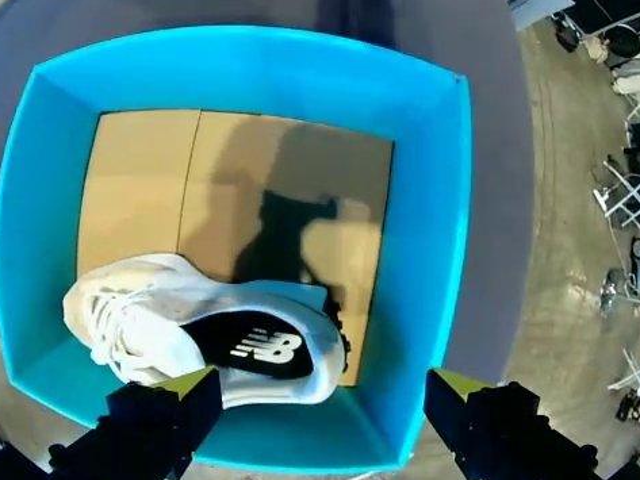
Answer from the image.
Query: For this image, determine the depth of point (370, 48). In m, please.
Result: 0.156 m
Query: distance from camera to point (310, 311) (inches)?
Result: 8.7 in
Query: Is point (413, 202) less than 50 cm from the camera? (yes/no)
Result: yes
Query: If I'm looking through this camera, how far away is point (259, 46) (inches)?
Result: 6.4 in
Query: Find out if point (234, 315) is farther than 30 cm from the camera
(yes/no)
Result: no
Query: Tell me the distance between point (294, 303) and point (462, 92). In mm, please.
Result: 203 mm
